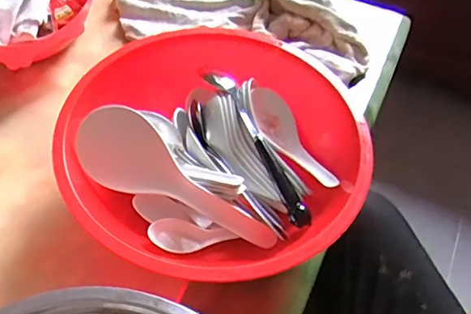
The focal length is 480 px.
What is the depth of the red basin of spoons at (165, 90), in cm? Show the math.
Edges: (53, 154), (372, 154)
True size ≈ 28.2 cm
Size in the image = 372 − 53 = 319 px
Depth = focal length × true size ÷ size in the image = 480 × 28.2 ÷ 319 = 42.4 cm
